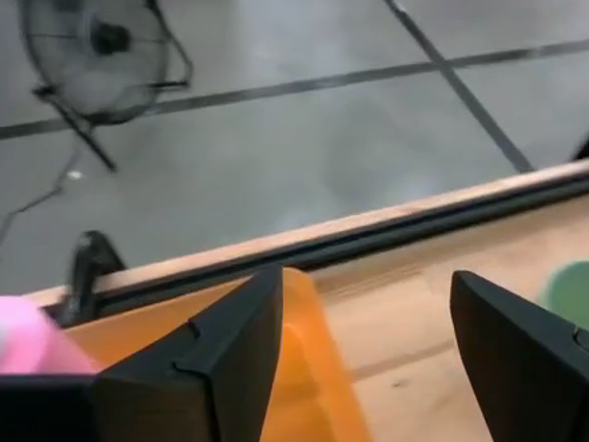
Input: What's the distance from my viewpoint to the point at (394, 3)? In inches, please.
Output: 92.5 in.
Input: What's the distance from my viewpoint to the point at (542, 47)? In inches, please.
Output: 83.6 in.
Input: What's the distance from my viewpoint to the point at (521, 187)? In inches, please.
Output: 15.9 in.
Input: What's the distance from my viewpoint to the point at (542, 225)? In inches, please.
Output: 15.5 in.
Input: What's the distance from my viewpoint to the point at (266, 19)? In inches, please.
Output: 86.9 in.
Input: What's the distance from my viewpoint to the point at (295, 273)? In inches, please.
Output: 11.2 in.
